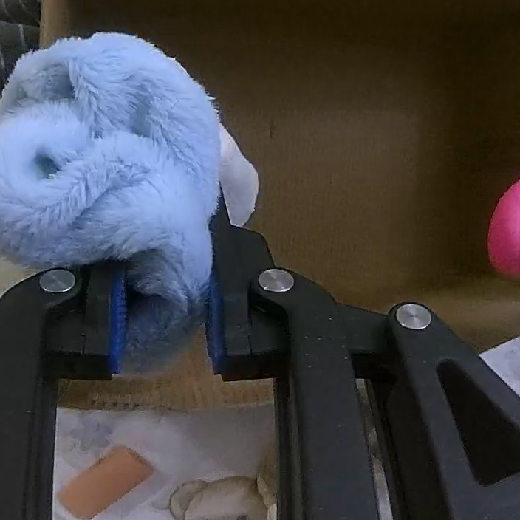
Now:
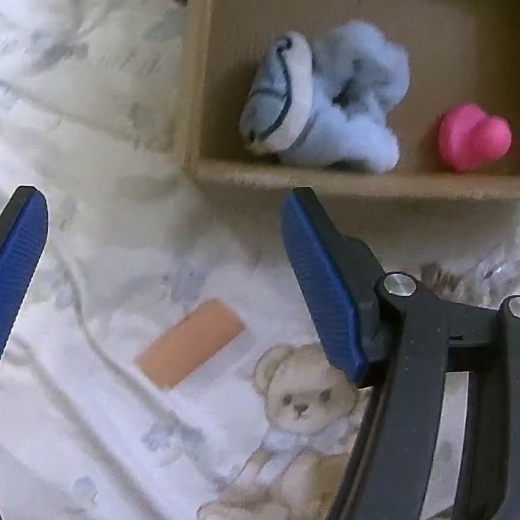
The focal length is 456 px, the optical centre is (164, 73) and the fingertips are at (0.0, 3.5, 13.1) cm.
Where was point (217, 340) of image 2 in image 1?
[129, 481]
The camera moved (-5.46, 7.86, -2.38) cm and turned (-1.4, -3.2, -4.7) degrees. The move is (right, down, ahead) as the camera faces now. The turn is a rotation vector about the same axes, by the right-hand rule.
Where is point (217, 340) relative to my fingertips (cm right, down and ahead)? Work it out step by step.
In image 1: (129, 481)
Lens distortion: too large to triangulate
Depth ≈ 20.3 cm
Right of the camera ≈ 2.7 cm
Down from the camera ≈ 13.6 cm
From the fingertips = (right, down, depth) - fingertips = (2.7, 13.6, 20.3) - (0.0, 3.5, 13.1) = (2.7, 10.1, 7.2) cm
Would the fingertips close on that exact spot? no
